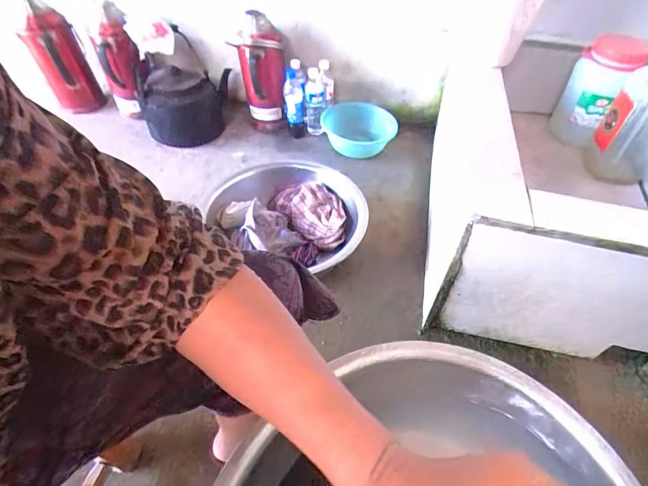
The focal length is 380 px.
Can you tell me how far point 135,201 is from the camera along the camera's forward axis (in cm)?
26.0

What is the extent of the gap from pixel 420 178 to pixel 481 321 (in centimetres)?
53.3

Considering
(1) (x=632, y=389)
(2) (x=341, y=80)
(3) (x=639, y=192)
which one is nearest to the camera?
(1) (x=632, y=389)

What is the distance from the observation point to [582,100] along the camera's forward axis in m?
1.095

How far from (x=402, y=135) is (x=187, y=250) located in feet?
3.992

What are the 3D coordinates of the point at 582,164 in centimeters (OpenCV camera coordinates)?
(85.4, -25.8, 117.2)

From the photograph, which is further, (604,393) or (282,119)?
(282,119)

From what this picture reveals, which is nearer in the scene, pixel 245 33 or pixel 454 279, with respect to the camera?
pixel 454 279

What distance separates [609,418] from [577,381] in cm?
8.9

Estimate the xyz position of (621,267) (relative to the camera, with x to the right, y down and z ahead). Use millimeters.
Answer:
(514, 42, 609)

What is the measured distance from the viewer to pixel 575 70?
119.9 centimetres

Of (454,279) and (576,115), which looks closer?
(454,279)

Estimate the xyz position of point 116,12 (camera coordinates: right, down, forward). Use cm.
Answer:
(-64.3, -72.1, 124.5)

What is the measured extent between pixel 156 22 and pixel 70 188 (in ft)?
4.163

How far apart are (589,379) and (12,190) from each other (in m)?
1.051

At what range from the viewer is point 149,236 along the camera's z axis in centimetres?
25.8

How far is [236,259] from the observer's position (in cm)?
30.6

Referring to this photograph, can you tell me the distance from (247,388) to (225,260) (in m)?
0.096

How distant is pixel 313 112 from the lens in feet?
4.519

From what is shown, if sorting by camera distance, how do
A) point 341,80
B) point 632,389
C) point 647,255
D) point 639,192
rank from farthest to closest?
point 341,80 > point 639,192 > point 632,389 > point 647,255

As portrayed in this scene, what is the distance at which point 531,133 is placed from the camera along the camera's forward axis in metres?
1.270

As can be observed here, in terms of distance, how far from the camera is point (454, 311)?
0.813 metres

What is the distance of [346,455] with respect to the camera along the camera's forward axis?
21.7cm
